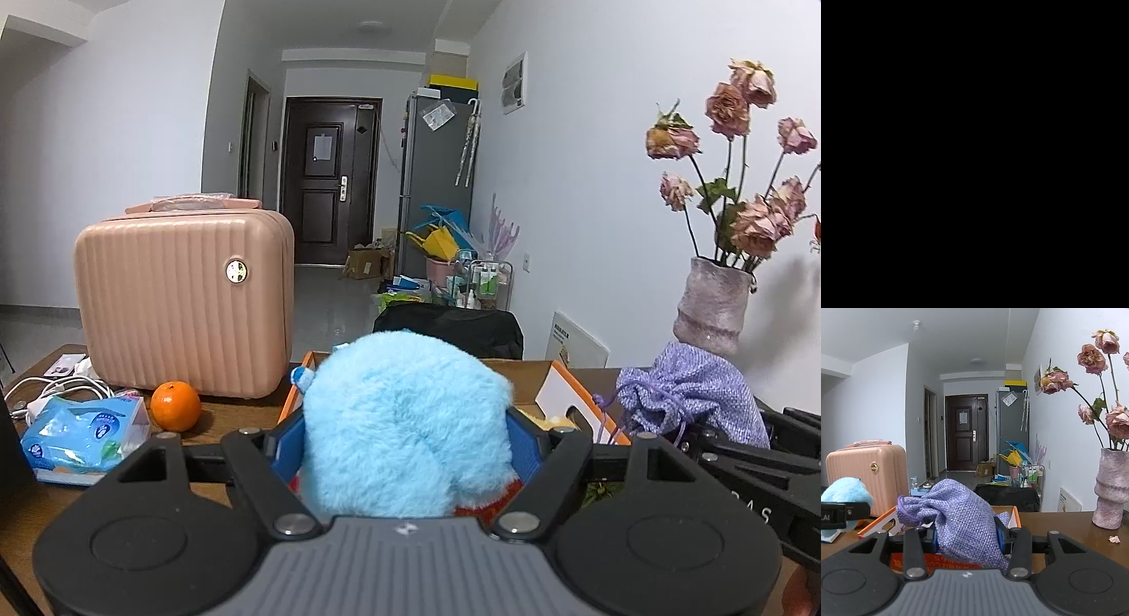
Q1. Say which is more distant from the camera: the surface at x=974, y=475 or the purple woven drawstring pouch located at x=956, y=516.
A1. the surface at x=974, y=475

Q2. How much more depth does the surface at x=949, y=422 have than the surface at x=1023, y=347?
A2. 7.5 feet

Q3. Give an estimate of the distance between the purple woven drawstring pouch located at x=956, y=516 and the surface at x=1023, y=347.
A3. 10.6 feet

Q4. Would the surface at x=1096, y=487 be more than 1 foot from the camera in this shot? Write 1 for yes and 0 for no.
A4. 1

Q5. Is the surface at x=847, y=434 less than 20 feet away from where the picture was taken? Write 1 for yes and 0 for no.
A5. 1

